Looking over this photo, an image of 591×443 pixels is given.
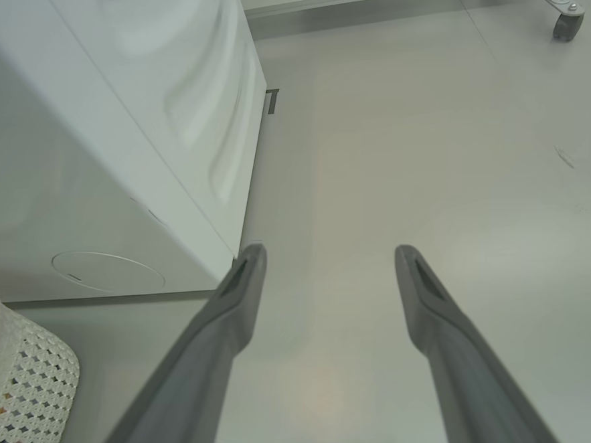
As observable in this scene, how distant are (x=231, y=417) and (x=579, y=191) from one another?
0.51 meters

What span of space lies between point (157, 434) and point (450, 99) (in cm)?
67.2

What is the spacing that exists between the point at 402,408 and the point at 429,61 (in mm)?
671

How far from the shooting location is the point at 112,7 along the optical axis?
0.842 feet

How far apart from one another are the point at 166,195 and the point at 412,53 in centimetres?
66.0

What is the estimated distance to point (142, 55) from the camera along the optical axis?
0.29 meters

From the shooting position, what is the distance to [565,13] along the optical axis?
62.6 cm

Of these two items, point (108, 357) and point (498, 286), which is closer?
point (498, 286)

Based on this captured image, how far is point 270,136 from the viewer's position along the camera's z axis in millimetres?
637

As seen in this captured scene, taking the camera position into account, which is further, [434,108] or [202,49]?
[434,108]

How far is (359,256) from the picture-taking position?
1.382 feet

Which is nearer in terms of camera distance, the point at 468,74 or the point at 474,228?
the point at 474,228

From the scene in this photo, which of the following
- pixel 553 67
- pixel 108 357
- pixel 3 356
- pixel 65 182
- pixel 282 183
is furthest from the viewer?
pixel 553 67

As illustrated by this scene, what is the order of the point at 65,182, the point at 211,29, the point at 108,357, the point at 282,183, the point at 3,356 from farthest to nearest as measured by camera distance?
1. the point at 282,183
2. the point at 211,29
3. the point at 108,357
4. the point at 3,356
5. the point at 65,182

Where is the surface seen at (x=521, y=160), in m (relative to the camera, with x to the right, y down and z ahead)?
(0.327, -0.089, 0.466)

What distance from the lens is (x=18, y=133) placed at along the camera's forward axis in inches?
8.46

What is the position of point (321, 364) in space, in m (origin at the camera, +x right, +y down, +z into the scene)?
(0.027, 0.153, 0.342)

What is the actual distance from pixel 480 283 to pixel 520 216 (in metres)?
0.12

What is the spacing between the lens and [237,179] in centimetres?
47.8

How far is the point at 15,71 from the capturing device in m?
0.18

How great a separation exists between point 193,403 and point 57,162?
23.5 cm

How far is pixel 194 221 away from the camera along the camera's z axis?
1.121 ft

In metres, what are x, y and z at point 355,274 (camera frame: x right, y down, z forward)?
(0.074, 0.066, 0.405)
